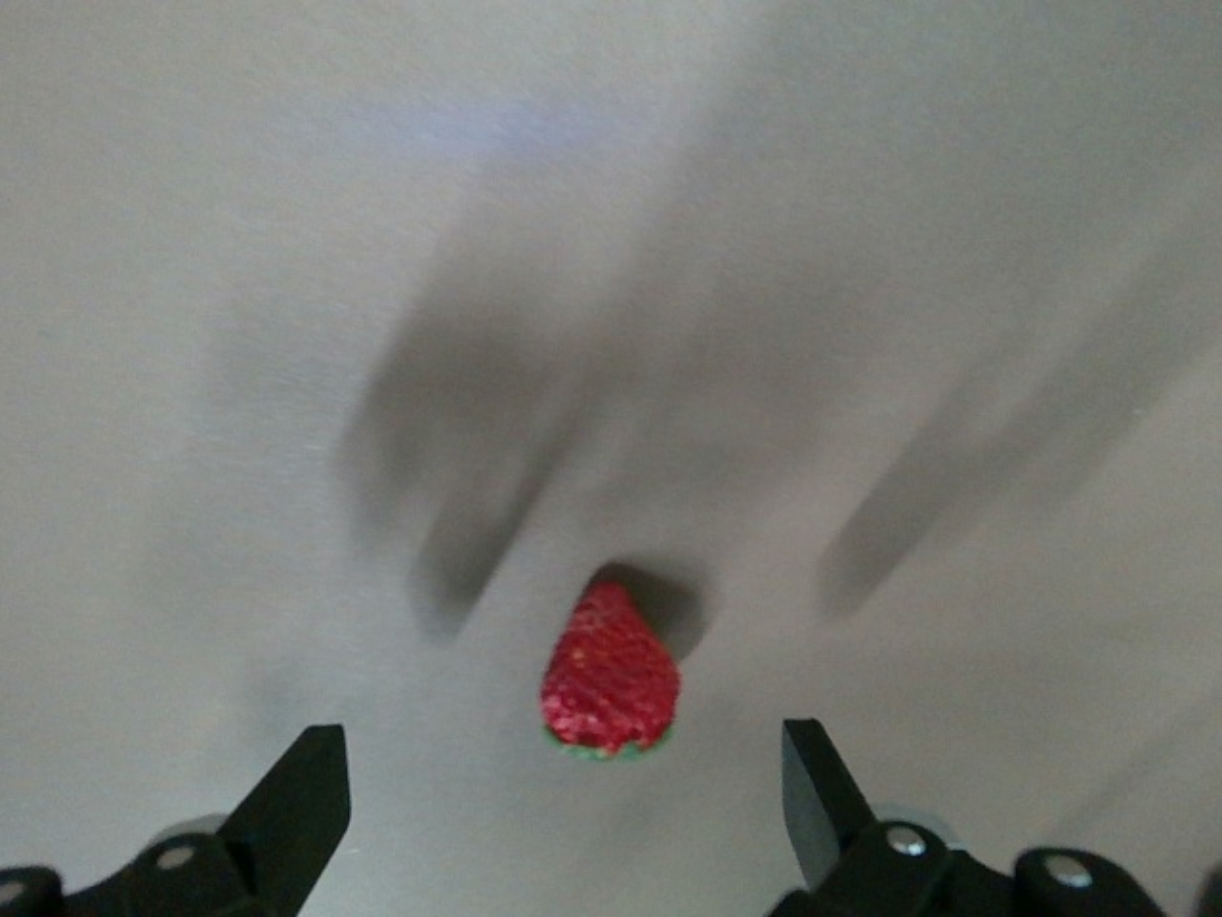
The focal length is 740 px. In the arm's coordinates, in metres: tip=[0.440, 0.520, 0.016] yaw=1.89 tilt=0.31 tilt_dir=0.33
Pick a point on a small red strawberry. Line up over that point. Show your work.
Small red strawberry: at (608, 692)
Spot straight below the gripper: (570, 679)
Gap right in the picture ≈ 0.009 m
Gap up in the picture ≈ 0.019 m
Picture right, in the arm's axes = (cos(yaw), sin(yaw)) = (cos(1.89), sin(1.89)) = (-0.314, 0.949)
Picture up, in the arm's axes = (-sin(yaw), cos(yaw)) = (-0.949, -0.314)
Move = gap right × picture right + gap up × picture up = 0.009 × (-0.314, 0.949) + 0.019 × (-0.949, -0.314) = (-0.021, 0.003) m
Goal = tip + move = (0.440, 0.520) + (-0.021, 0.003) = (0.419, 0.523) m
Length of the move = √((-0.021)² + 0.003²) = 0.021 m
Lined up already (within 0.02 m)? 0.021 ≥ 0.02, so no
